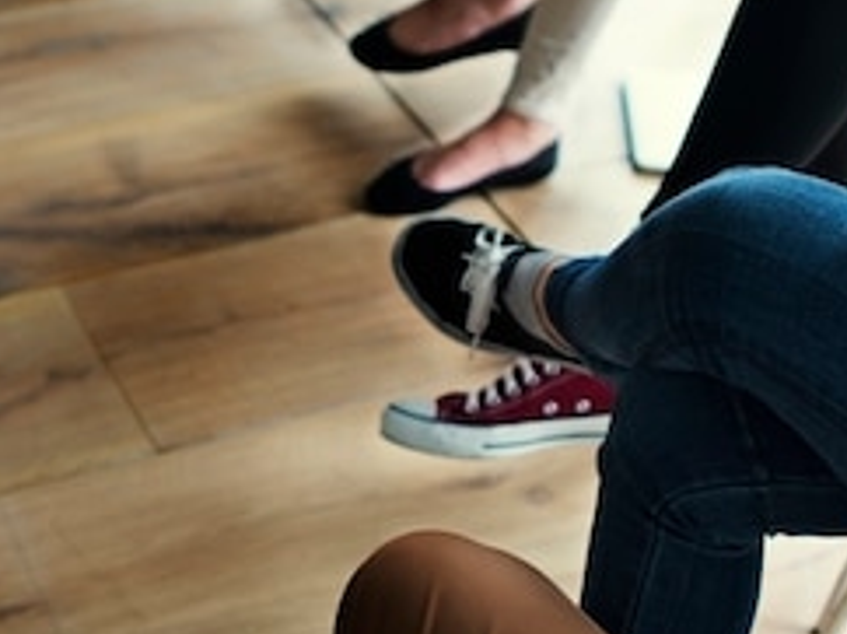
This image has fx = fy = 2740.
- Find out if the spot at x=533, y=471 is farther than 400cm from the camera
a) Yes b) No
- b)
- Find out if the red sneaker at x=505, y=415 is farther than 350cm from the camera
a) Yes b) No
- b)
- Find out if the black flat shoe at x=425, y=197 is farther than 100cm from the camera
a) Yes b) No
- a)
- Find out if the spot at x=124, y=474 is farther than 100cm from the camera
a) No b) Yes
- b)
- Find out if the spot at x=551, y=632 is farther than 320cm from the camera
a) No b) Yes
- a)
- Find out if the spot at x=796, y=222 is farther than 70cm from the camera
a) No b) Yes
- b)
